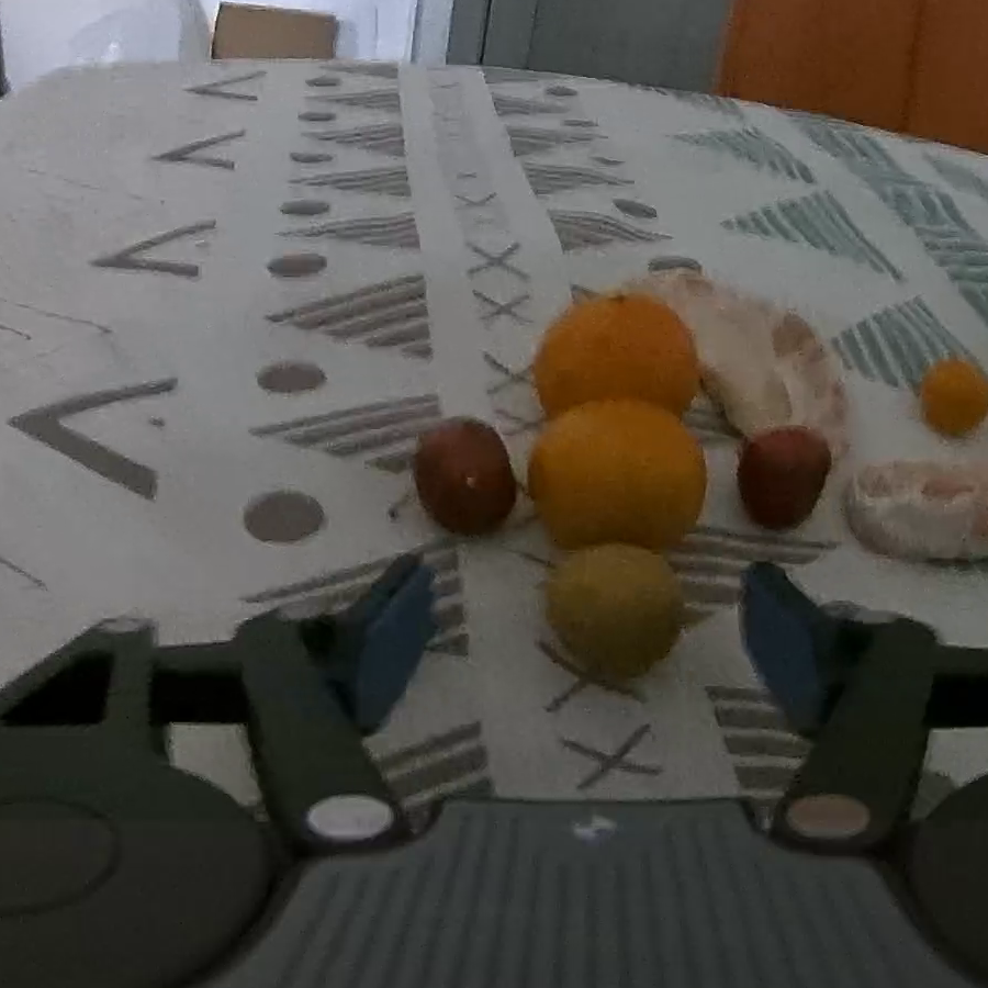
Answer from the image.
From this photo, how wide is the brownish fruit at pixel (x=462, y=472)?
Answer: About 2.1 centimeters
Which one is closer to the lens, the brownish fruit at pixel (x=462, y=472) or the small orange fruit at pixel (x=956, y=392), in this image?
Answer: The brownish fruit
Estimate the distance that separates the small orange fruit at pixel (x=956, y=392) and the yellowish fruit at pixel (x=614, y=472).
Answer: About 13.5 centimeters
